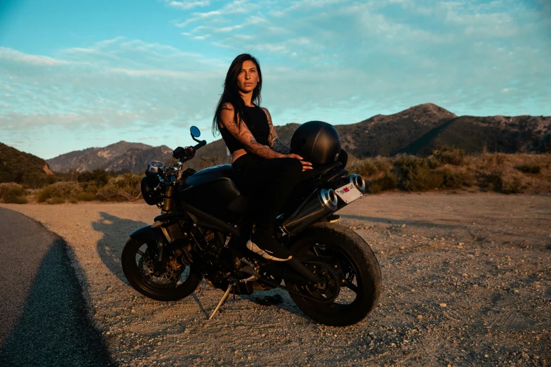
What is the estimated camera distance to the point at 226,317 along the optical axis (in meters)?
3.36

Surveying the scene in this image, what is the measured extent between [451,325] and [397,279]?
4.16ft

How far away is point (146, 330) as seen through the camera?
3.11 m

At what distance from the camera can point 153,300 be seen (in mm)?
3865

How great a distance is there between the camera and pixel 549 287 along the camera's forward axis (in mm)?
3871

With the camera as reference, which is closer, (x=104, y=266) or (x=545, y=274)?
(x=545, y=274)

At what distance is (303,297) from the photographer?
10.1ft

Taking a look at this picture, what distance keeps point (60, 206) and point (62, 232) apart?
32.8 feet

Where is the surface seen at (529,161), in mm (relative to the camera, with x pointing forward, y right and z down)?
(16391, 10827, -945)

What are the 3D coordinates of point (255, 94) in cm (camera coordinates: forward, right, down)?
(397, -21, -92)

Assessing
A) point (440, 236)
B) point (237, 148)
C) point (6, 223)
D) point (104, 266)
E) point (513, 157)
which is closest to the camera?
point (237, 148)

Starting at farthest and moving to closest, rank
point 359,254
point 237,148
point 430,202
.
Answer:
point 430,202 > point 237,148 > point 359,254

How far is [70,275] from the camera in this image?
4602mm

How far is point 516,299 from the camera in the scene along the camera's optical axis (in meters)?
3.59

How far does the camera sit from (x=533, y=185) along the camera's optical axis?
46.7 ft

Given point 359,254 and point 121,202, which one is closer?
point 359,254

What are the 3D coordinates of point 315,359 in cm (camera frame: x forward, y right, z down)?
(259, 27, 119)

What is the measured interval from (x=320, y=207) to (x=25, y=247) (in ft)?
18.9

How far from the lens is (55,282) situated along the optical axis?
4.31m

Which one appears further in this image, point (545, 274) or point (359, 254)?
point (545, 274)

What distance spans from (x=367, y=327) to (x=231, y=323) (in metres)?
1.12

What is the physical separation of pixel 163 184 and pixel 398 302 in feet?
8.14

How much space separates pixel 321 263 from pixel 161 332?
1390mm
